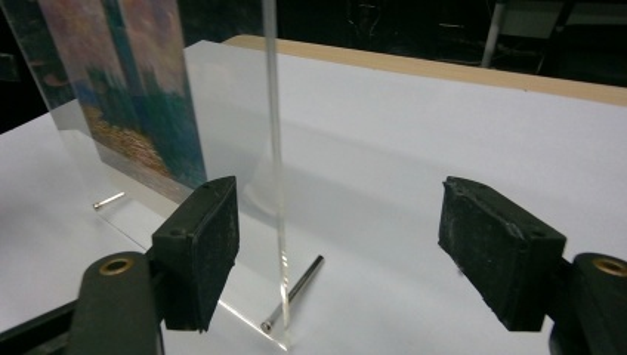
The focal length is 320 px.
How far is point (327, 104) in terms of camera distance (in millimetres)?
426

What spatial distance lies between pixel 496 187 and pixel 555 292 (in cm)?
24.7

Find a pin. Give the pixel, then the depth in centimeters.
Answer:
[293, 290], 23.4 centimeters

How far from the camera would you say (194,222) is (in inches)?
2.83

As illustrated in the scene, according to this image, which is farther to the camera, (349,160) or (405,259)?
(349,160)

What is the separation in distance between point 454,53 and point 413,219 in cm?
192.8

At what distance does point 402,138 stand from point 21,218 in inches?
16.08

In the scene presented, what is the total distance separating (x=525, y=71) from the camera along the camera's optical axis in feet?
5.341

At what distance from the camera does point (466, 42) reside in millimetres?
1966

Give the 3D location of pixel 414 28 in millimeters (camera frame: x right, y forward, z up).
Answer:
(585, 1838, 851)

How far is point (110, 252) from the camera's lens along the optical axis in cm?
28.2

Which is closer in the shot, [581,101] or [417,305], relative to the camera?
[417,305]

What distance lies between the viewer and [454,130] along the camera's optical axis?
352 mm

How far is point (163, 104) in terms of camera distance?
0.542 ft

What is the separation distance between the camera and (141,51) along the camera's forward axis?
6.14 inches

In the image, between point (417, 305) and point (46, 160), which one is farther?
point (46, 160)

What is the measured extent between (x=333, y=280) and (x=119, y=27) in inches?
8.04

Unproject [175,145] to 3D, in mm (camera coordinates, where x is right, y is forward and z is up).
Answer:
(-76, 176, 17)
